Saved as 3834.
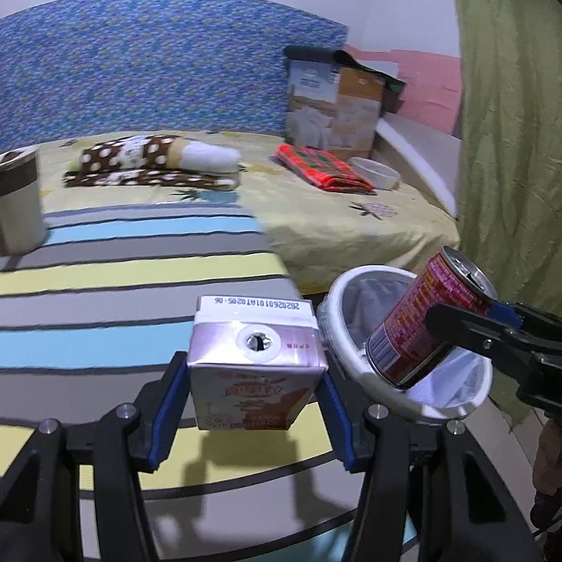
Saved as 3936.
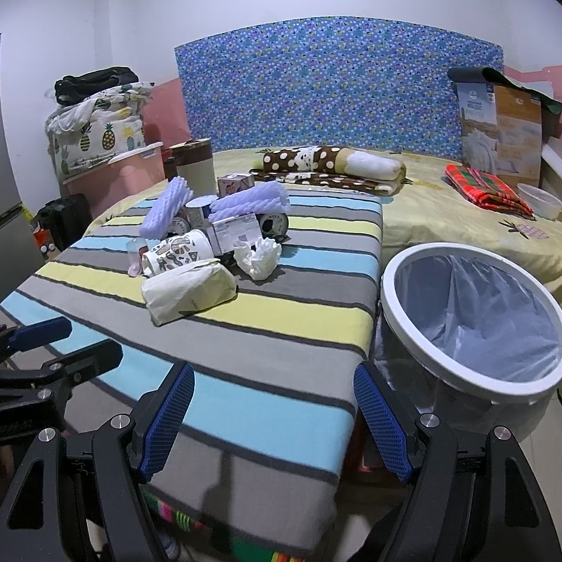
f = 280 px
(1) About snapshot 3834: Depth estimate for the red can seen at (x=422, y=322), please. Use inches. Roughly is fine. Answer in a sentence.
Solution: In camera coordinates, the red can seen at (x=422, y=322) has a depth of 5 in.
